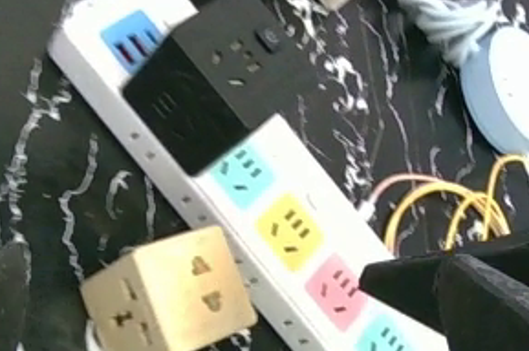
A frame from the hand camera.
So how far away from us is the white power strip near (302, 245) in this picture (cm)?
38.1 centimetres.

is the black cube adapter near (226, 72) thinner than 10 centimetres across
Yes.

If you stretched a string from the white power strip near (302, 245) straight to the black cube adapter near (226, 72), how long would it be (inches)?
4.4 inches.

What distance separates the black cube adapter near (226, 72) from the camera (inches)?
12.5 inches.

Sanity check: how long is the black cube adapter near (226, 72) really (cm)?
8.0 centimetres.

